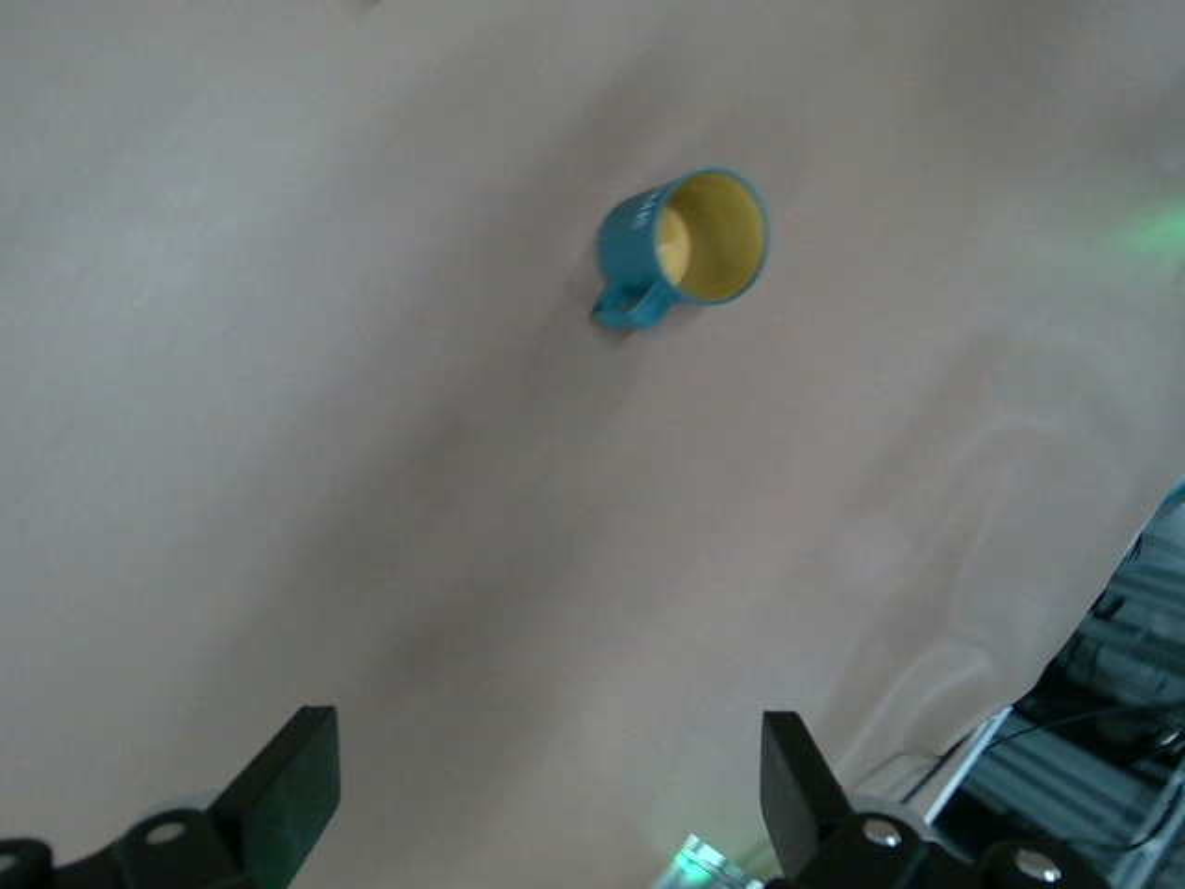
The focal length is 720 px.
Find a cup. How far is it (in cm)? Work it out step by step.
Location: (689, 239)
Edges: (604, 272), (765, 218)
Size in pixels = √((765 − 604)² + (272 − 218)²) = 170 px
Physical size ≈ 11.1 cm
Distance from the camera = focal length × physical size ÷ size in pixels = 720 × 11.1 ÷ 170 = 47.0 cm
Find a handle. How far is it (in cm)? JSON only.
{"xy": [619, 310], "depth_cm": 48.2}
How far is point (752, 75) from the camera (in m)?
0.534
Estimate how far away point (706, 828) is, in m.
0.639
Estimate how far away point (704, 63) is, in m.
0.517
